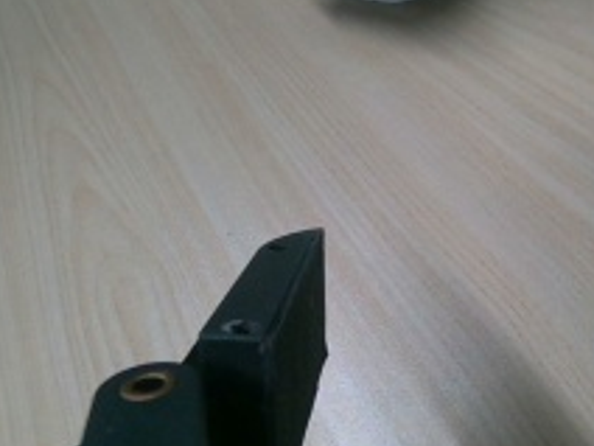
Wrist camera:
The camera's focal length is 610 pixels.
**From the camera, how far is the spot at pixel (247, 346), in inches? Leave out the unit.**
2.7

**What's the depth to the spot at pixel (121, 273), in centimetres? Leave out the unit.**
20.7

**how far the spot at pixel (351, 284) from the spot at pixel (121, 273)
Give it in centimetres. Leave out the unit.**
8.2

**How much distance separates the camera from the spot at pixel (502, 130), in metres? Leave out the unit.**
0.164

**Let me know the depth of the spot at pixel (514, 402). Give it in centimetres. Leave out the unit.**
12.8

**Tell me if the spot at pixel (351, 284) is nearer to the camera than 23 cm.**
yes

